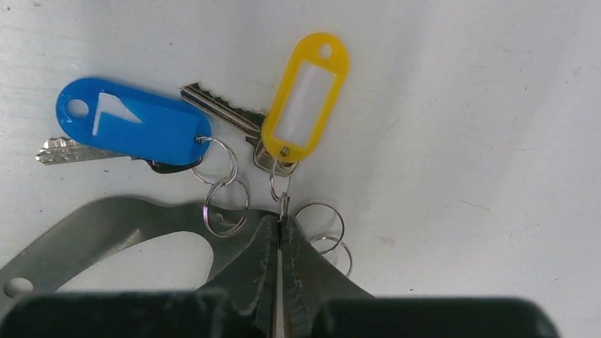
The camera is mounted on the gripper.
Prompt: If the blue-tagged key at (131, 122) slid steadily leftward across the picture while the silver key at (240, 117) stayed put, would their side-to-side gap shrink at first?
Response: No

Prompt: If something were placed exactly halfway between the blue-tagged key at (131, 122) and the yellow-tagged key at (314, 75), would it appear to the right of the blue-tagged key at (131, 122)?
Response: Yes

